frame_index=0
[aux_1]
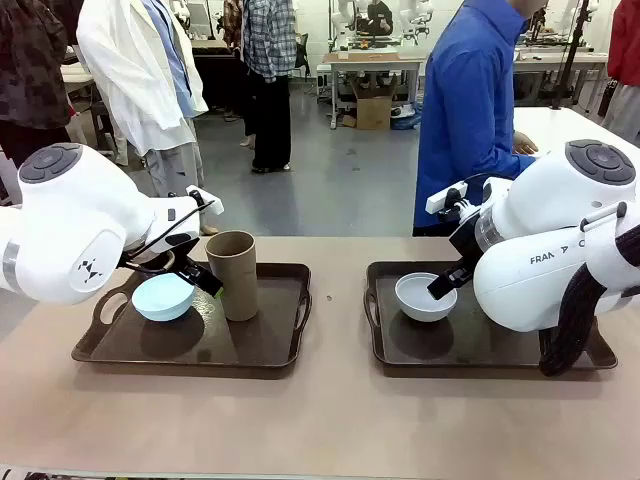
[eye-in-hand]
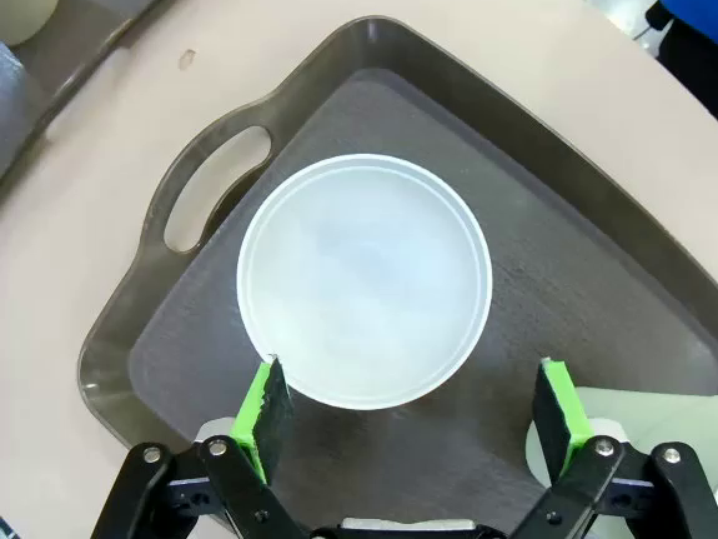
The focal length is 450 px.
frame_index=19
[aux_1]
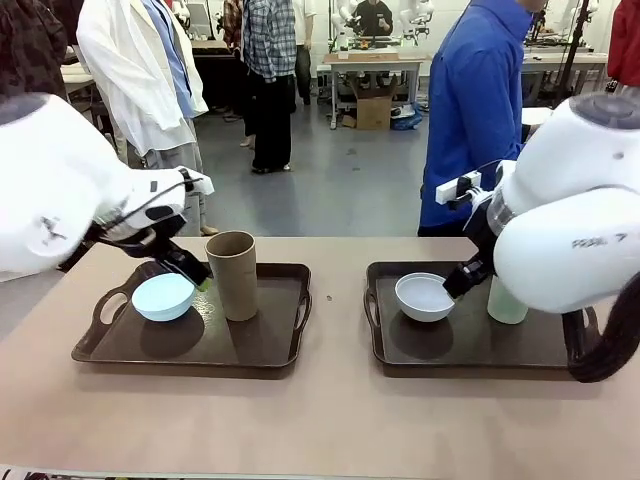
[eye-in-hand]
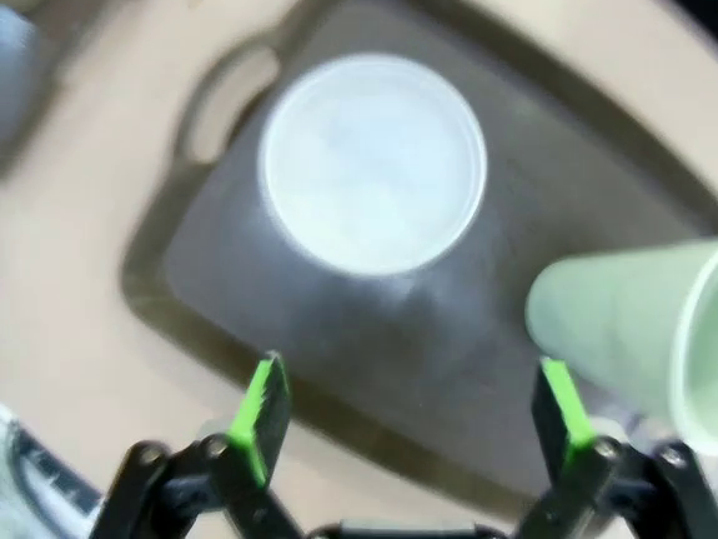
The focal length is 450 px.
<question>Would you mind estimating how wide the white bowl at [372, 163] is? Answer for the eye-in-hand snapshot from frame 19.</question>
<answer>11.7 centimetres</answer>
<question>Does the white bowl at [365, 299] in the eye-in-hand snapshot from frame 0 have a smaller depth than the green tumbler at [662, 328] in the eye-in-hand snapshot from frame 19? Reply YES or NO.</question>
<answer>NO</answer>
